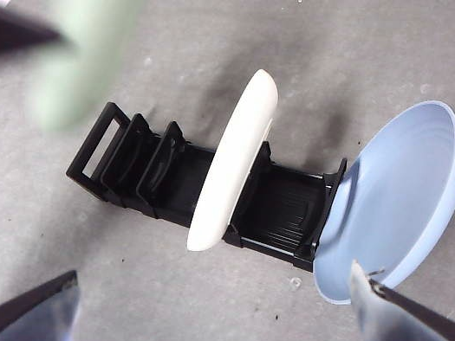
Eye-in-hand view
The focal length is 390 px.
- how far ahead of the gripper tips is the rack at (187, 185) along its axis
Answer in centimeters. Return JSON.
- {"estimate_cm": 39.1}
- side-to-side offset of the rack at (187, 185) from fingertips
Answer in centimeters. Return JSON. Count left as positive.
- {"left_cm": 4.2}
